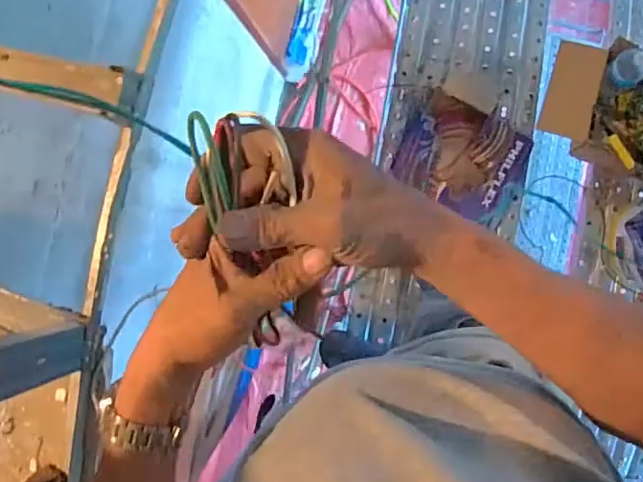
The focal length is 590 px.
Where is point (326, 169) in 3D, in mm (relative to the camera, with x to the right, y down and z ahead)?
(3, -41, 341)

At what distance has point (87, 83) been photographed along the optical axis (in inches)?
23.46

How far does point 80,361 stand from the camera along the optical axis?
565mm

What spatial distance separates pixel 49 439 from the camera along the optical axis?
0.612 meters

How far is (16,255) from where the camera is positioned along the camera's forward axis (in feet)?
5.153

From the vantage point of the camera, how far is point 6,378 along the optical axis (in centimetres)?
41.4

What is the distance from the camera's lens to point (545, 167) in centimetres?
273.0

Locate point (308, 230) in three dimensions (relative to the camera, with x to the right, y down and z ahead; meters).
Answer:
(-0.007, -0.006, 0.332)

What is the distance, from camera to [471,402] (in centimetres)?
38.2

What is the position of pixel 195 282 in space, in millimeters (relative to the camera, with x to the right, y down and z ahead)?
(-77, 26, 352)

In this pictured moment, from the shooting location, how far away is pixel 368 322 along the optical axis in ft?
5.004

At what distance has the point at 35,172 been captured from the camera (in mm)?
1506
